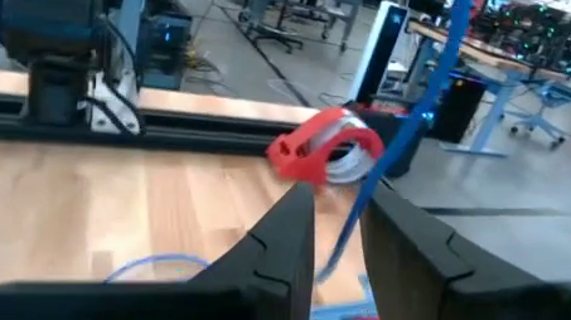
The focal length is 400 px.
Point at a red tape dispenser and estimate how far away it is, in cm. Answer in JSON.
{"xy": [299, 151], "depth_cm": 49.7}
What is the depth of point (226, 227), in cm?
39.1
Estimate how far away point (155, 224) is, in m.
0.37
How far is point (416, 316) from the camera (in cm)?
6.9
